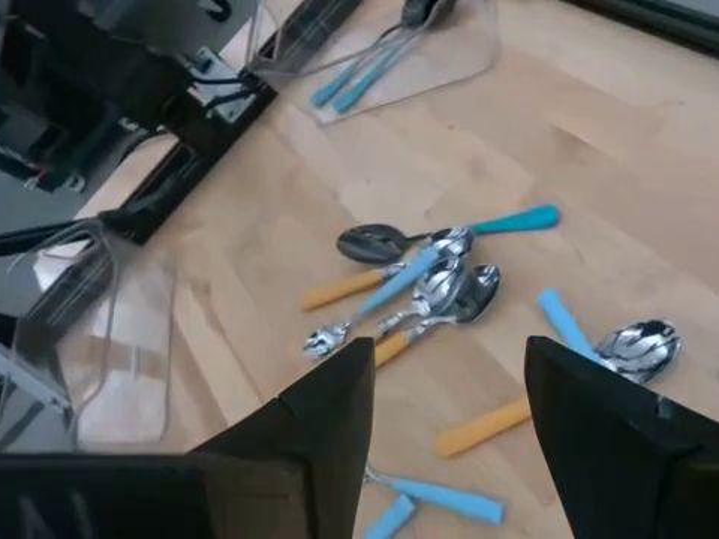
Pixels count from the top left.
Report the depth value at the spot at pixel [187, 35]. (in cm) 266.1 centimeters
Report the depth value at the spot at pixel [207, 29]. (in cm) 257.1 centimeters
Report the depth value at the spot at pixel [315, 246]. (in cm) 51.6 centimeters
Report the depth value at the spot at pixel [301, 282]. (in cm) 50.8 centimeters
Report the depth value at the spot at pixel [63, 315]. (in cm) 69.4 centimeters
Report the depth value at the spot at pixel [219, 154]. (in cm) 65.8 centimeters
